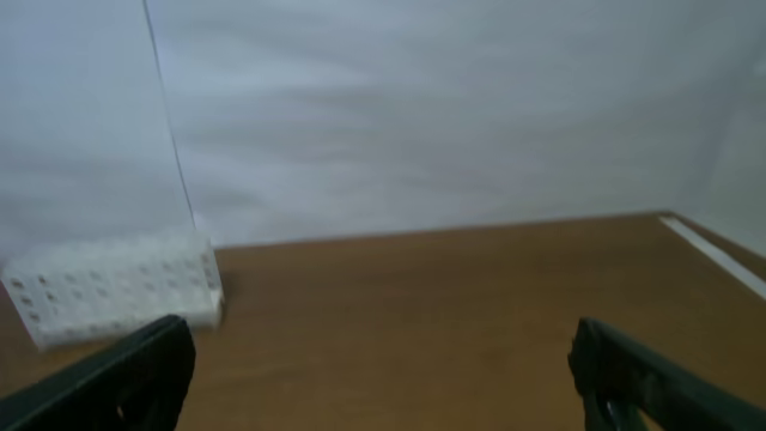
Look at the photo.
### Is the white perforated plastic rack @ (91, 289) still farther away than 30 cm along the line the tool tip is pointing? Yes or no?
No

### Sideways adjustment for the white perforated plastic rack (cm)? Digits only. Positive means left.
30.3

